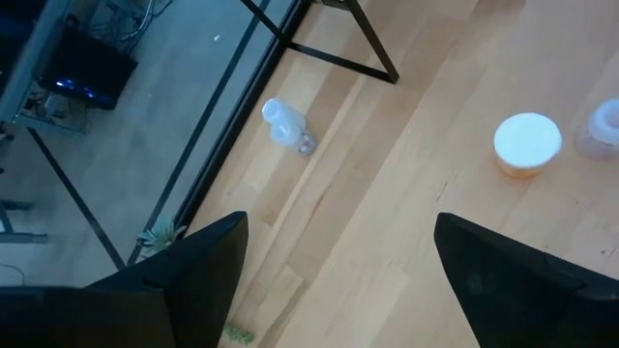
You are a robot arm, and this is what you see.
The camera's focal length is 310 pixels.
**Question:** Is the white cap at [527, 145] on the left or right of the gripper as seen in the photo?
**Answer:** Right.

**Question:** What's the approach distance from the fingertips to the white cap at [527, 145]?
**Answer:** ~14.7 centimeters.

